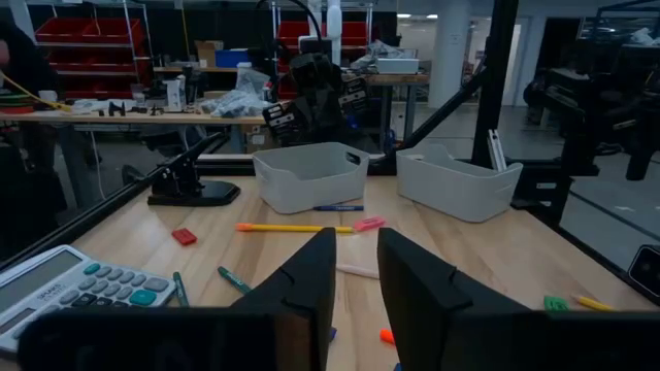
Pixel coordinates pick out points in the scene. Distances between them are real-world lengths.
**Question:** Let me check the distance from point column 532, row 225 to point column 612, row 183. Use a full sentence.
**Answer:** Point column 532, row 225 and point column 612, row 183 are 3412 mm apart.

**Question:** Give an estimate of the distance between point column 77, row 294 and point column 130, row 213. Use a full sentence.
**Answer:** The Euclidean distance from point column 77, row 294 to point column 130, row 213 measures 251 mm.

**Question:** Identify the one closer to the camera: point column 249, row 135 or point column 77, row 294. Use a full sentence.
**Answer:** Between point column 77, row 294 and point column 249, row 135, the nearer to the camera turns out to be point column 77, row 294.

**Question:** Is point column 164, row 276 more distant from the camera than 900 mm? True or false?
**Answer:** false

